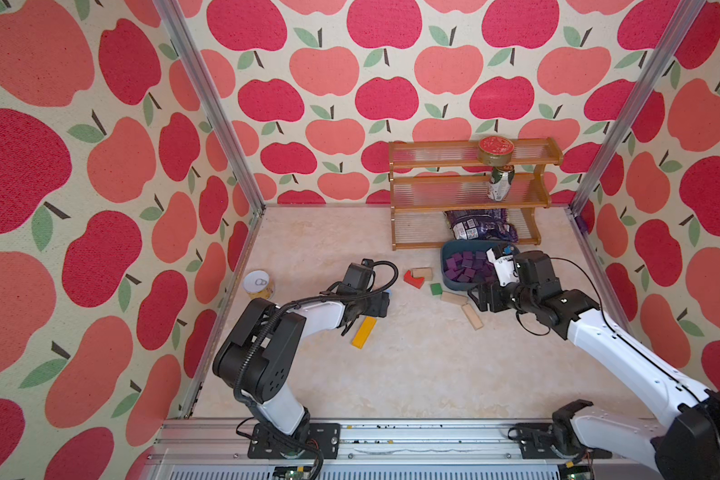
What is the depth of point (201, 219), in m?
0.919
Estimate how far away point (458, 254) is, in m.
1.056
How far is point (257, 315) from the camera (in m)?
0.505
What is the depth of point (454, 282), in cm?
96.7
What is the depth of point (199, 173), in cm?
90.9
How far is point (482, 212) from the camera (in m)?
1.129
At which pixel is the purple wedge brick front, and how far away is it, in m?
(451, 265), 1.040 m
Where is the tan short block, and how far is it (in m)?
(427, 273), 1.028 m
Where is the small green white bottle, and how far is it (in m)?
(499, 187), 0.984 m
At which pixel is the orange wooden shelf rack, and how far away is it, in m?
(441, 190), 1.218 m
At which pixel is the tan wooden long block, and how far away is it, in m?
(472, 316), 0.948 m
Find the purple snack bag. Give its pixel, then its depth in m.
(467, 224), 1.083 m
